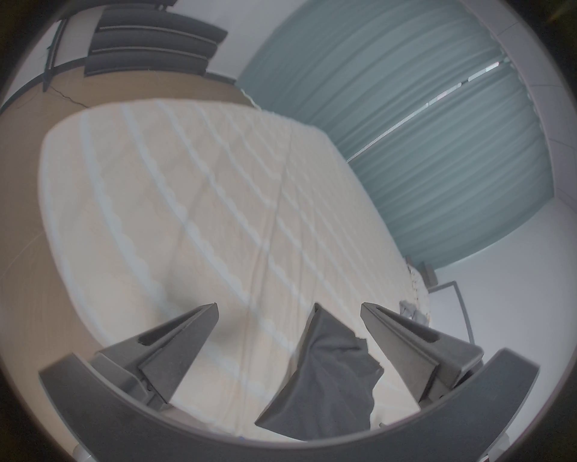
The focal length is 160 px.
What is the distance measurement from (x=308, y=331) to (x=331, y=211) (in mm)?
364

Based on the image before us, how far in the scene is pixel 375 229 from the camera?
84.8 centimetres

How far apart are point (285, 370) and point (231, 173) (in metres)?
0.323

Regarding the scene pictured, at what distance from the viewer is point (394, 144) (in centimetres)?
112.7

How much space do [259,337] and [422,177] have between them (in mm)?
1748

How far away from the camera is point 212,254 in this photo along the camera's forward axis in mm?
182

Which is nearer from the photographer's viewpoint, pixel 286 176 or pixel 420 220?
pixel 286 176

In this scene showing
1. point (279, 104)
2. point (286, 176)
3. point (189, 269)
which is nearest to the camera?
point (189, 269)

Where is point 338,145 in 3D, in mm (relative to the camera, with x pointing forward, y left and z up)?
(1359, -501, 842)

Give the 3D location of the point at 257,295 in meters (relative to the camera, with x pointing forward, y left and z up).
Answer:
(0.200, 0.040, -0.087)

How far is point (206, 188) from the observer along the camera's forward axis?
0.693ft

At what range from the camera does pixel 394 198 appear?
1354 millimetres

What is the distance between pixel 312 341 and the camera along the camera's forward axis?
0.205m

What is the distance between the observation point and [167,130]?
192 mm

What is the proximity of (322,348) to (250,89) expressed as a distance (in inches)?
88.84

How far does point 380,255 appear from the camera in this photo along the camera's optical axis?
0.718m

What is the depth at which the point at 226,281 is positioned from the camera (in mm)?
180

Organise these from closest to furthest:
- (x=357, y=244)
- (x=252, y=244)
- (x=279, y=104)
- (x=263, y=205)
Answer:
(x=252, y=244) → (x=263, y=205) → (x=357, y=244) → (x=279, y=104)

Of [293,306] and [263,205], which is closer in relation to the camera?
[293,306]

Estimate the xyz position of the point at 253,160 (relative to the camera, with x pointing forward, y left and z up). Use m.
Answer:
(0.316, 0.074, 0.155)

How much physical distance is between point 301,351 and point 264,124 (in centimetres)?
58.1

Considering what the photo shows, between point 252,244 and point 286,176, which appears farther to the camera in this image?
point 286,176

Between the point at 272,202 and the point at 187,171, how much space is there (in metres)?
0.161
